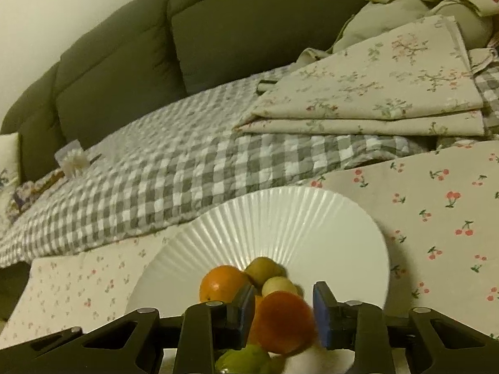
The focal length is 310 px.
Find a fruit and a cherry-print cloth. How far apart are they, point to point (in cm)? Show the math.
Fruit: pixel (262, 268), depth ≈ 24.1 cm
Cherry-print cloth: pixel (490, 243), depth ≈ 18.9 cm
Gap in the image plane ≈ 16.6 cm
Depth gap = 24.1 - 18.9 = 5.2 cm
Straight-line distance = √(gap in the image plane² + depth gap²) = √(16.6² + 5.2²) = 17.4 cm
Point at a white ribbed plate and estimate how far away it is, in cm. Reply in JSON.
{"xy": [316, 232], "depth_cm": 25.0}
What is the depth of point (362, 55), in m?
0.422
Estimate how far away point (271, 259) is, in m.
0.250
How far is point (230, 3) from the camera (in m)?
0.700
